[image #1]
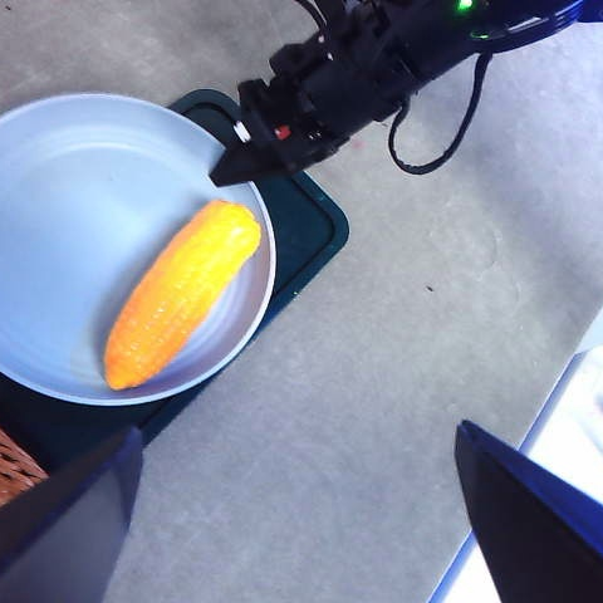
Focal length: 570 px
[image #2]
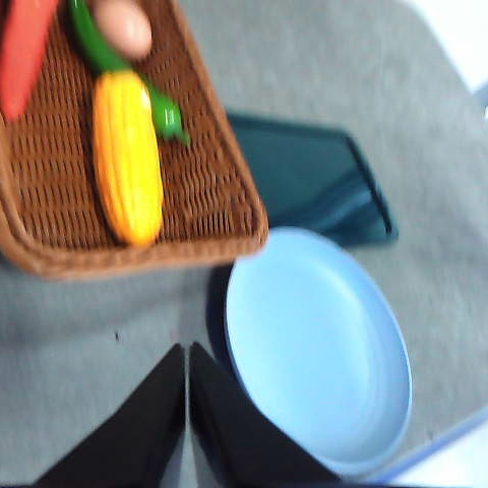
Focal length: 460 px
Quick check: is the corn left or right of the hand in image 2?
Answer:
left
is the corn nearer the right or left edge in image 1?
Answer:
left
